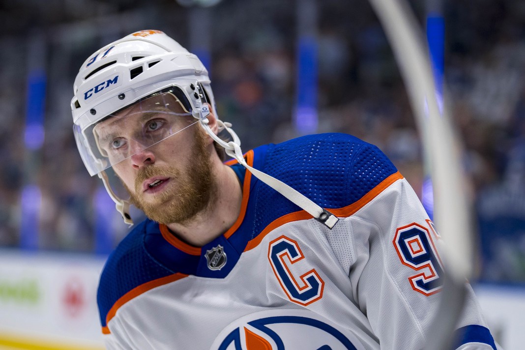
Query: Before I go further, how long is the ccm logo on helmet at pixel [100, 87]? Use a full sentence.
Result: The span of the ccm logo on helmet at pixel [100, 87] along its longest direction is 5.4 cm.
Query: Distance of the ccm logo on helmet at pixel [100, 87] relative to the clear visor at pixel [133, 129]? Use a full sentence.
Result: The clear visor at pixel [133, 129] and the ccm logo on helmet at pixel [100, 87] sit about 7.3 cm from each other.
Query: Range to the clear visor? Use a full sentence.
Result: The clear visor appears at a camera distance of 117.2 cm.
